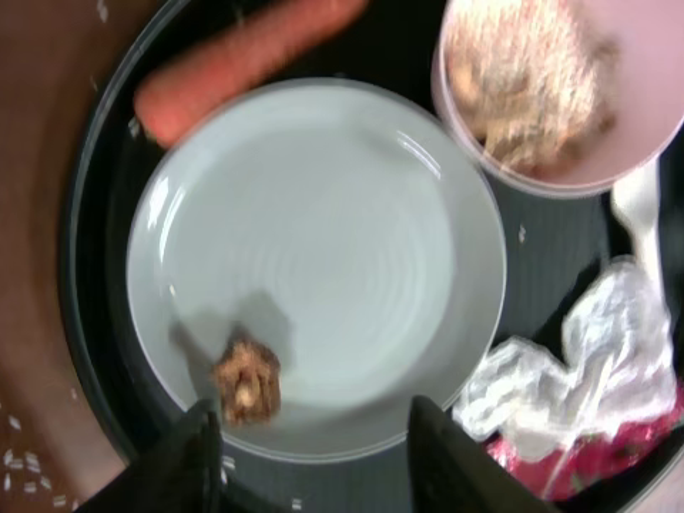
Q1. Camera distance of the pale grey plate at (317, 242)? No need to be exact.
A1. about 24 cm

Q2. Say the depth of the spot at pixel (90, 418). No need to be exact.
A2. about 24 cm

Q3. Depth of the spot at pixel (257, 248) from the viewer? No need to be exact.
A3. about 24 cm

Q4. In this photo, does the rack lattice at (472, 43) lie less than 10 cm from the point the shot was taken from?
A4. not found

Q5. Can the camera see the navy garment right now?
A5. no

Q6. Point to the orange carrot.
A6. (245, 64)

